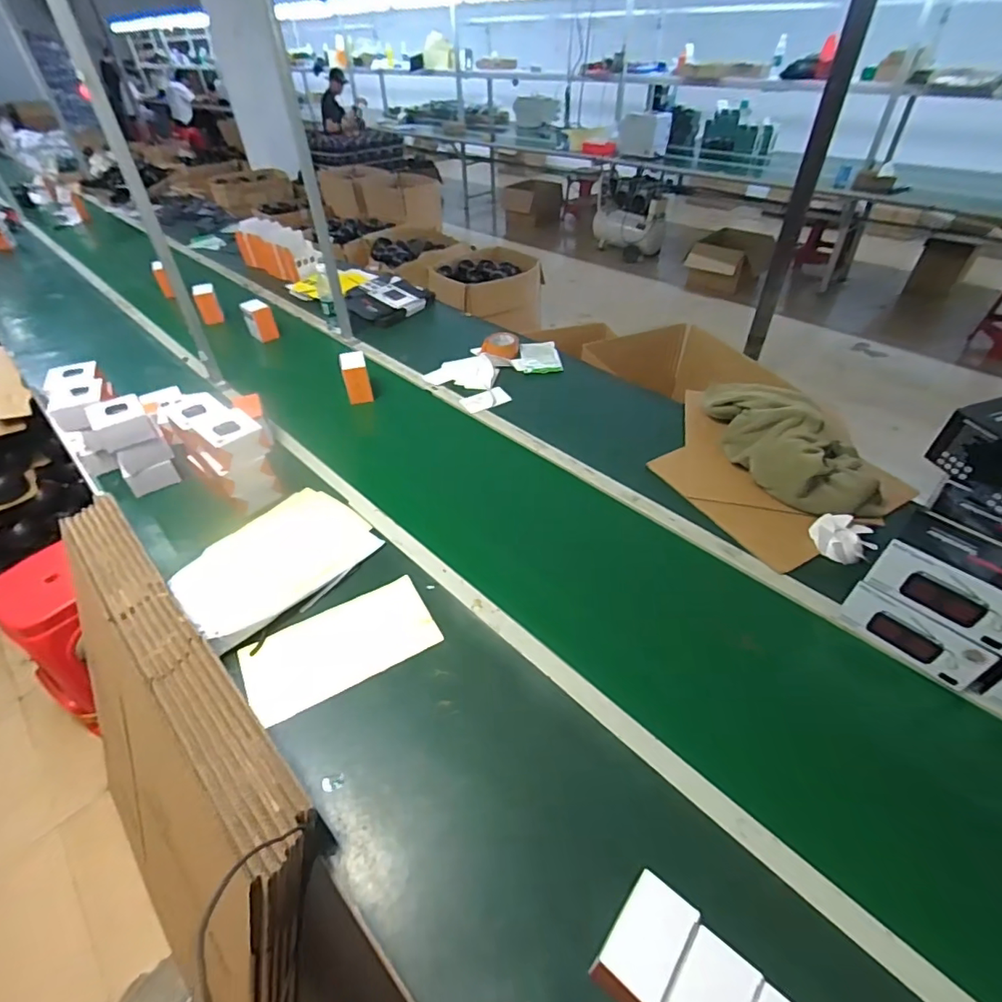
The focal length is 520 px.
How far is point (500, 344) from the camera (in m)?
1.628
